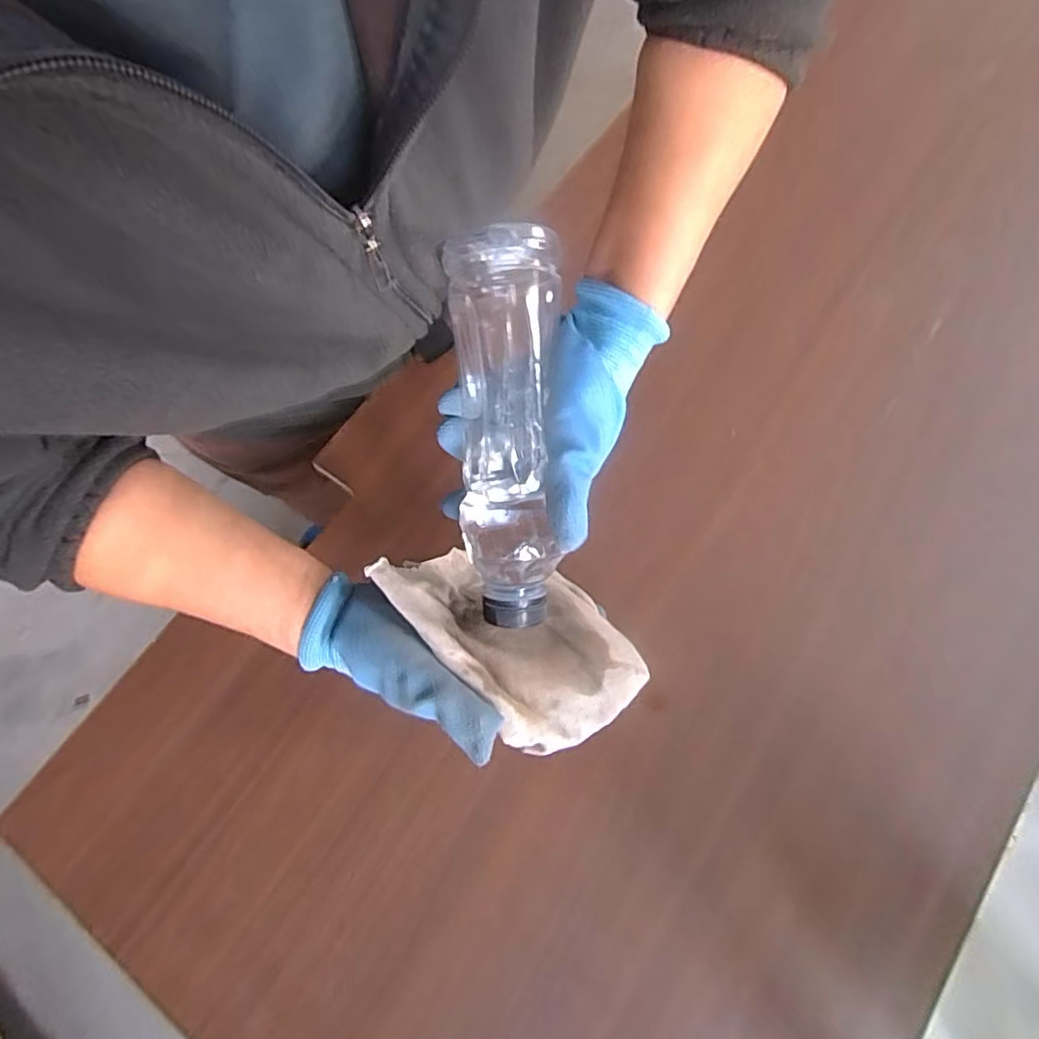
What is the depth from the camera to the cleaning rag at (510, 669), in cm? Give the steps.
Edges: (365, 570), (648, 680)
Physical size across the view ≈ 19.3 cm
Size in pixels = √((648 - 365)² + (680 - 570)²) = 304 px
Focal length ≈ 580 px
Distance = focal length · physical size / size in pixels = 580 · 19.3 / 304 = 36.8 cm
